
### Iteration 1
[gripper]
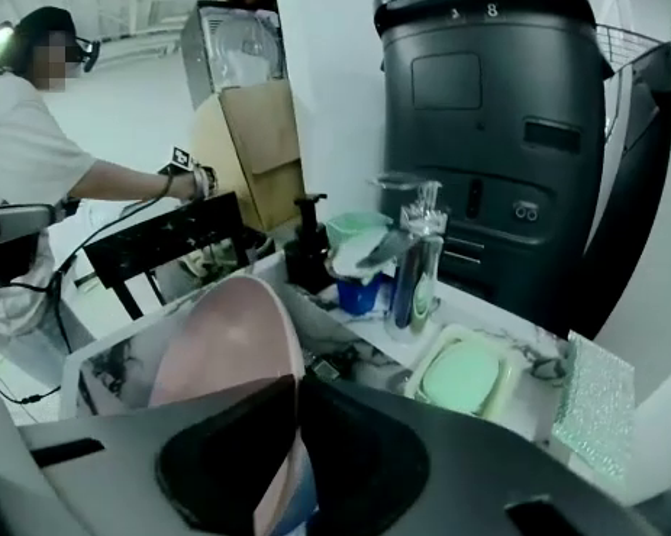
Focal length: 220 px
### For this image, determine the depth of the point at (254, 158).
about 56.7 cm

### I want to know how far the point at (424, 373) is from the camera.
about 19.4 cm

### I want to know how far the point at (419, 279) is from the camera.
about 20.6 cm

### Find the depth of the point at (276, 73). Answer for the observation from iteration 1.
about 113.9 cm


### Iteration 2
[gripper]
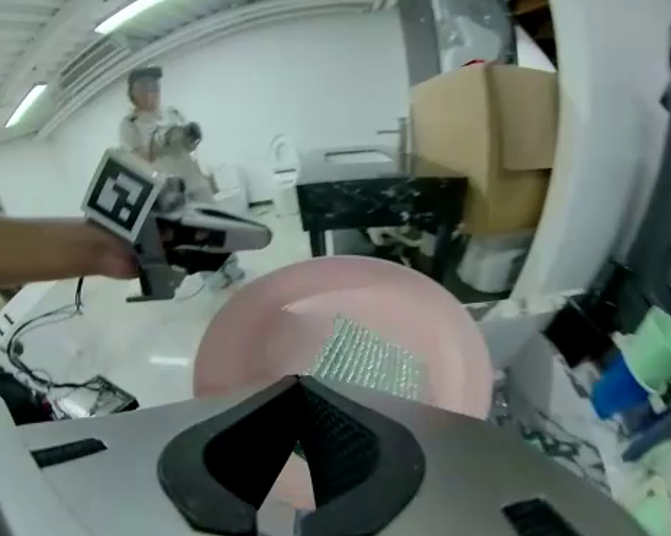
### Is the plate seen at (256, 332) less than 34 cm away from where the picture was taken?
yes

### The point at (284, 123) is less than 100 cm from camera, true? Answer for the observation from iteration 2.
no

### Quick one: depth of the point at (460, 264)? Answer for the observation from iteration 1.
about 54.1 cm

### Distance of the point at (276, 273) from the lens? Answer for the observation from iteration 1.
about 33.8 cm

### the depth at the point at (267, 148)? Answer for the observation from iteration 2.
about 251.0 cm

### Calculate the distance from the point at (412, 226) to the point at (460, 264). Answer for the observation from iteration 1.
about 44.2 cm

